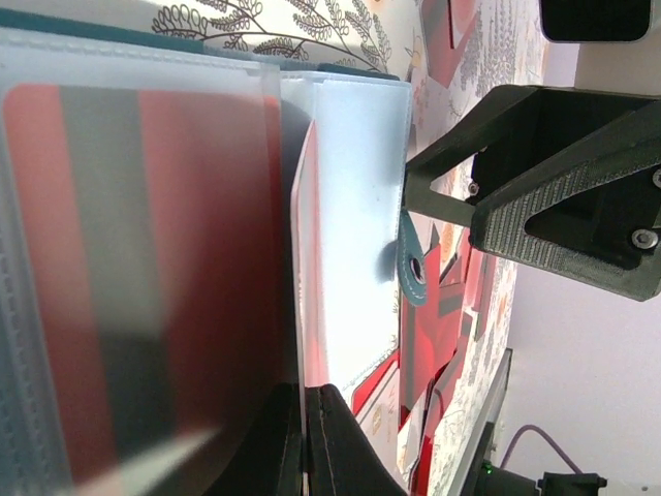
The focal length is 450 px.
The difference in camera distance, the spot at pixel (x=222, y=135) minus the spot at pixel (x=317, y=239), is -4.0 cm.
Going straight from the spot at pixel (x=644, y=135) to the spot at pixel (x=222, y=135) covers 13.1 cm.
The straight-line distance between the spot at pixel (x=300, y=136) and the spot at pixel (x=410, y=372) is 16.9 cm.
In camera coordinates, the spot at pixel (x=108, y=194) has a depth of 5.7 cm.
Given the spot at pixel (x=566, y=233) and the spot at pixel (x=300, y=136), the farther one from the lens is the spot at pixel (x=566, y=233).
